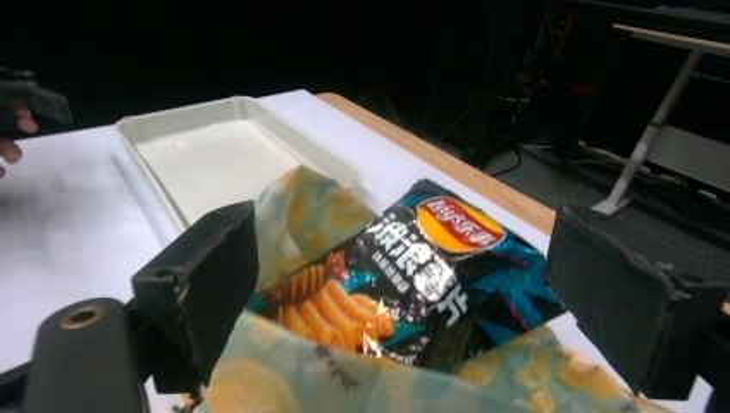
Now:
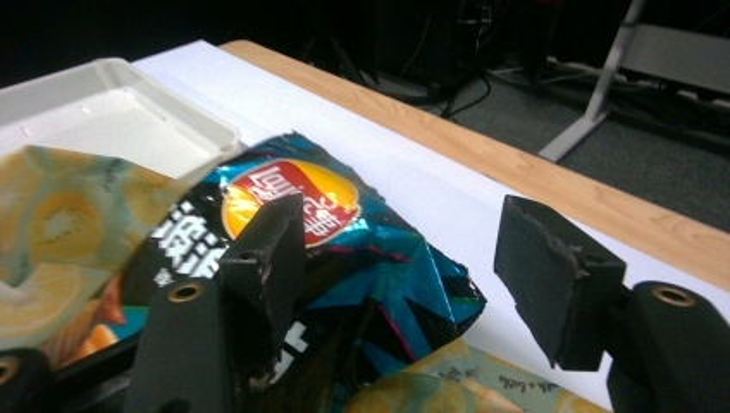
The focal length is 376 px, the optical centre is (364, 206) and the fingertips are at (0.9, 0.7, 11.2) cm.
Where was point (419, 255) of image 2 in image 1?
[538, 265]
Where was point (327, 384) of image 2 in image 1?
[465, 341]
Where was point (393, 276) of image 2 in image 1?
[516, 277]
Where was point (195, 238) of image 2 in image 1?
[402, 235]
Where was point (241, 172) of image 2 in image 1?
[422, 201]
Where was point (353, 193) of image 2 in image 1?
[497, 223]
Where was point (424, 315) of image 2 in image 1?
[538, 302]
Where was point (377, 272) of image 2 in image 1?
[507, 273]
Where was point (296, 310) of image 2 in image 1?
[465, 284]
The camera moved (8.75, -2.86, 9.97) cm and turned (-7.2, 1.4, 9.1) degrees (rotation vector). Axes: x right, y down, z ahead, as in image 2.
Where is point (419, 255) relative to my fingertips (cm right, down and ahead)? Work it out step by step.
In image 1: (538, 265)
Lens distortion: small
Without the rotation = (538, 265) rotated by (7.2, -1.4, -9.1) degrees = (529, 190)
Disparity in x = 529 − 419 = 110 px
Pixels from centre = 529 − 364 = 165 px
Depth = (focal length × move right − pixels from centre × move ahead) / disparity = (376 × 8.75 − 165 × 9.97) / 110 = (3290 − 1645.05) / 110 = 1644.95 / 110 = 15.0 cm
Right of the camera = (x − centre x) × depth / focal length = (419 − 364) × 15.0 / 376 = 2.2 cm
Down from the camera = (y − centre y) × depth / focal length = (255 − 206) × 15.0 / 376 = 2.0 cm
From the fingertips = (right, down, depth) − fingertips = (2.2, 2.0, 15.0) − (0.9, 0.7, 11.2) = (1.3, 1.3, 3.8) cm
Between the fingers? no
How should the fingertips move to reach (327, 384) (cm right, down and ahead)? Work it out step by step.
In image 1: (465, 341)
Lens distortion: small
Without the rotation = (465, 341) rotated by (7.2, -1.4, -9.1) degrees = (468, 273)
Disparity in x = 468 − 327 = 141 px
Pixels from centre = 468 − 364 = 104 px
Depth = (focal length × move right − pixels from centre × move ahead) / disparity = (376 × 8.75 − 104 × 9.97) / 141 = (3290 − 1036.88) / 141 = 2253.12 / 141 = 16.0 cm
Right of the camera = (x − centre x) × depth / focal length = (327 − 364) × 16.0 / 376 = -1.6 cm
Down from the camera = (y − centre y) × depth / focal length = (384 − 206) × 16.0 / 376 = 7.6 cm
From the fingertips = (right, down, depth) − fingertips = (-1.6, 7.6, 16.0) − (0.9, 0.7, 11.2) = (-2.5, 6.9, 4.8) cm
Between the fingers? no
